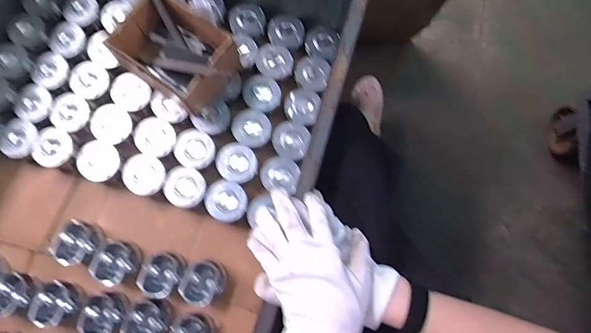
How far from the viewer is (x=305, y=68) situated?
0.769m

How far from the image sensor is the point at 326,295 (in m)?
0.358

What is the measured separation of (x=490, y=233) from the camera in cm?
107.7

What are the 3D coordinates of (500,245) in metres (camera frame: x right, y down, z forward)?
(0.596, 0.228, 1.065)

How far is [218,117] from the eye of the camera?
743 mm

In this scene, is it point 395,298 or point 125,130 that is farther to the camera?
point 125,130

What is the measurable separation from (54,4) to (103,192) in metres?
0.442

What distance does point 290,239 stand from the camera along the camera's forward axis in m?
0.399

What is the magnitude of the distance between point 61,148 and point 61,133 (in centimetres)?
3.1

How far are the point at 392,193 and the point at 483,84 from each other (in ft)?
1.647

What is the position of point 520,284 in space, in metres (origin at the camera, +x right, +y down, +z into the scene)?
(0.633, 0.333, 1.030)

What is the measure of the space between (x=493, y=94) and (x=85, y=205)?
1.204 metres

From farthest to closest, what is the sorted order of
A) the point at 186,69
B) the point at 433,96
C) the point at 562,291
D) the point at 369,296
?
the point at 433,96
the point at 562,291
the point at 186,69
the point at 369,296

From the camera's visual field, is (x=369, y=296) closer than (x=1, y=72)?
Yes

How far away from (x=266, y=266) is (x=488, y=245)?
2.905 ft

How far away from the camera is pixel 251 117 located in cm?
73.3

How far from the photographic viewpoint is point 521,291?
3.357 feet

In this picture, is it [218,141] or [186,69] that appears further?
[218,141]

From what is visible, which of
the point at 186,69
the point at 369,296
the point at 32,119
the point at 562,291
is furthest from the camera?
the point at 562,291

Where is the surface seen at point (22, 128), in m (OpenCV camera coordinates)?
(-0.544, -0.075, 0.730)

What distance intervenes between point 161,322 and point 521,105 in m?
1.212

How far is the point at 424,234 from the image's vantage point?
3.505ft

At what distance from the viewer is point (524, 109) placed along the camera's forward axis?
3.922ft
